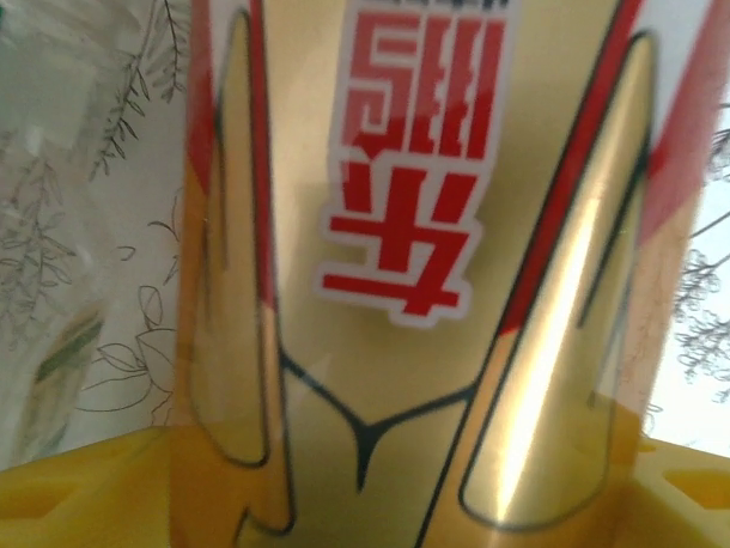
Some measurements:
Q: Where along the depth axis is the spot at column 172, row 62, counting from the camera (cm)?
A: Close to 11.0cm.
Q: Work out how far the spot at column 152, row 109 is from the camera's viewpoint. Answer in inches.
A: Roughly 4.4in.
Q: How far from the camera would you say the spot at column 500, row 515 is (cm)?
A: Maybe 6.0cm.
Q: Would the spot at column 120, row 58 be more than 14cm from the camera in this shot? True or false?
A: False
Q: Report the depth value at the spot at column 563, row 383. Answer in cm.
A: Roughly 6.0cm.
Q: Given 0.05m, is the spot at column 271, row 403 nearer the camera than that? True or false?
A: False
